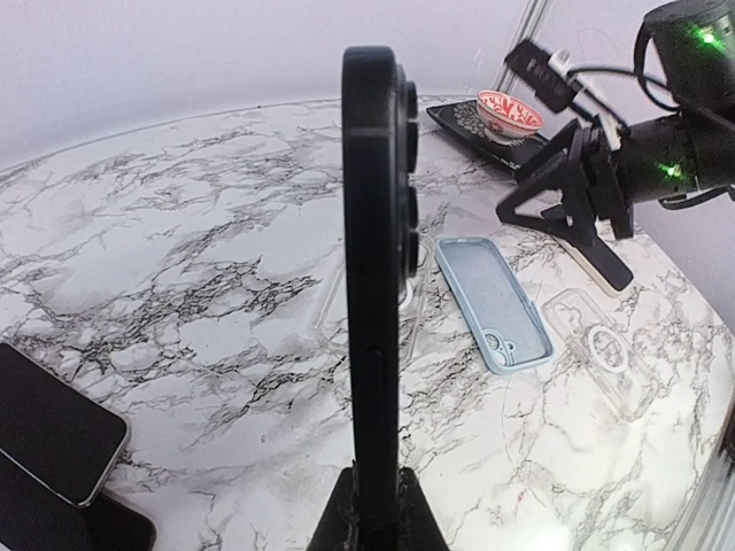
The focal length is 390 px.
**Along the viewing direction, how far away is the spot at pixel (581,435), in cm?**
Approximately 29 centimetres.

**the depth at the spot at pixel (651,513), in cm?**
It's roughly 24 centimetres from the lens.

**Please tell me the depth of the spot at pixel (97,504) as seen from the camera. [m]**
0.17 metres or so.

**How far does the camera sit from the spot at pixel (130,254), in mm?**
About 300 millimetres.

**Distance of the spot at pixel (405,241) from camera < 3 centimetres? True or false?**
false

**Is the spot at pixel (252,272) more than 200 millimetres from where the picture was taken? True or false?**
true

